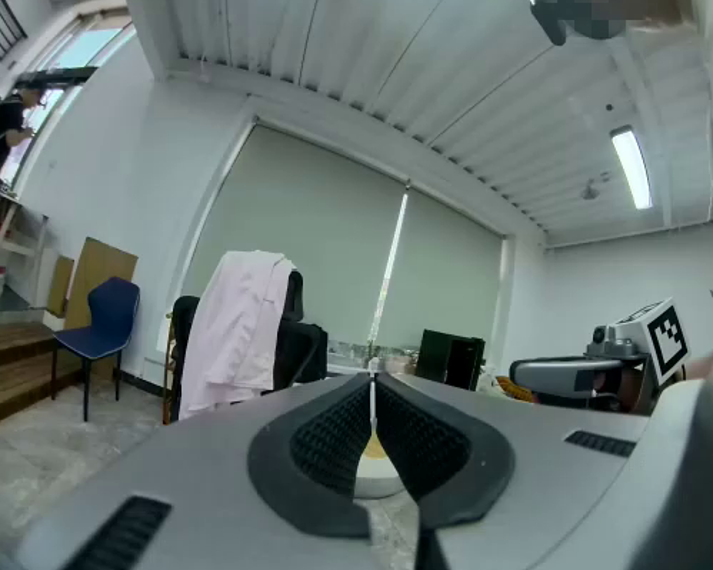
[request] Tell me the distance between the shirt near x=236, y=330 and the spot at x=476, y=187. I need it in metres. Digits only.
[reply] 2.80
[request] Estimate how far from the lens the spot at x=392, y=315 is. I need it in metres. Digits only.
[reply] 2.17
[request] Which is the far one, the spot at x=456, y=240 or the shirt near x=236, y=330?
[reply] spot at x=456, y=240
[request] For this image, determine the depth of the spot at x=476, y=187. I need it in metres. Digits only.
[reply] 2.26
[request] What's the range from the camera to the spot at x=323, y=156? I need it in metres. Digits only.
[reply] 1.93
[request] Hey, which is nearer the camera, the spot at x=542, y=396 or the spot at x=542, y=189?
[reply] spot at x=542, y=396
[request] how far apart the spot at x=542, y=189 and the spot at x=542, y=396
I need it in metres. Digits only.
[reply] 3.01
[request] Guess how far the spot at x=450, y=117 is from the lens. I need it in metres. Digits only.
[reply] 1.53
